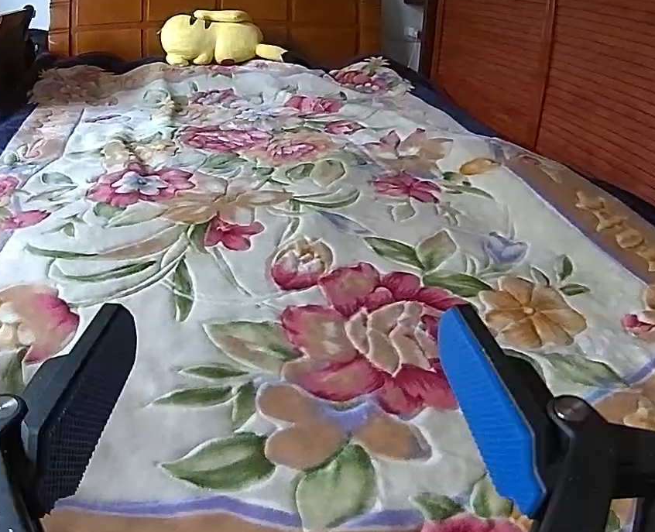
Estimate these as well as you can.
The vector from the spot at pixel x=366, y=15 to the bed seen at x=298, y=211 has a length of 153 centimetres.
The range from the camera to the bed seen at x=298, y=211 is 82 centimetres.
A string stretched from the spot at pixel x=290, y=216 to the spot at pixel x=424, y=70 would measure 127 centimetres.
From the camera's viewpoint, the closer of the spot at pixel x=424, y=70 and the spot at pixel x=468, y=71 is the spot at pixel x=468, y=71.
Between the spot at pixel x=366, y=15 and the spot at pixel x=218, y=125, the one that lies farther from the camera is the spot at pixel x=366, y=15.
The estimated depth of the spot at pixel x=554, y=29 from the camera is 107 centimetres.
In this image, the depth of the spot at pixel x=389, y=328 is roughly 58 centimetres.
